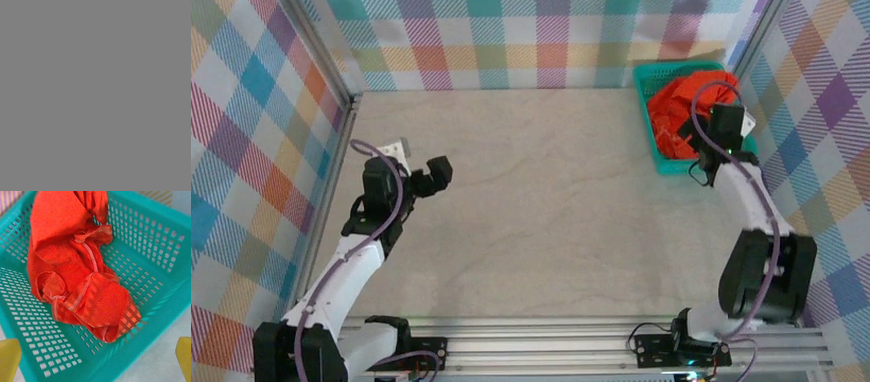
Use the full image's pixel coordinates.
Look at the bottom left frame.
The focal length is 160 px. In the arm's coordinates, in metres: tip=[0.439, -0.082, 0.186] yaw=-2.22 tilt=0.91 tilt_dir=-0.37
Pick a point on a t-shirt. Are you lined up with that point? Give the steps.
T-shirt: pixel (77, 270)
Going straight down, the gripper lands at: (121, 348)
Offset right in the picture ≈ -0.090 m
Offset up in the picture ≈ 0.140 m
Picture right, in the arm's axes = (cos(yaw), sin(yaw)) = (cos(-2.22), sin(-2.22)) = (-0.605, -0.797)
Picture up, in the arm's axes = (-sin(yaw), cos(yaw)) = (0.797, -0.605)
Move = offset right * picture right + offset up * picture up = -0.090 * (-0.605, -0.797) + 0.140 * (0.797, -0.605) = (0.166, -0.013) m
New position = tip + move = (0.439, -0.082) + (0.166, -0.013) = (0.605, -0.095) m
Length of the move = sqrt(0.166^2 + (-0.013)^2) = 0.167 m
Lined up (within 0.02 m)? 0.167 >= 0.02, so no
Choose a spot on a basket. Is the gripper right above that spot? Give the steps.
Basket: pixel (160, 243)
Going straight down, the gripper lands at: (121, 348)
Offset right in the picture ≈ 0.059 m
Offset up in the picture ≈ 0.140 m
Picture right, in the arm's axes = (cos(yaw), sin(yaw)) = (cos(-2.22), sin(-2.22)) = (-0.605, -0.797)
Picture up, in the arm's axes = (-sin(yaw), cos(yaw)) = (0.797, -0.605)
Move = offset right * picture right + offset up * picture up = 0.059 * (-0.605, -0.797) + 0.140 * (0.797, -0.605) = (0.076, -0.132) m
New position = tip + move = (0.439, -0.082) + (0.076, -0.132) = (0.515, -0.214) m
Length of the move = sqrt(0.076^2 + (-0.132)^2) = 0.152 m
Lined up (within 0.02 m)? 0.152 >= 0.02, so no
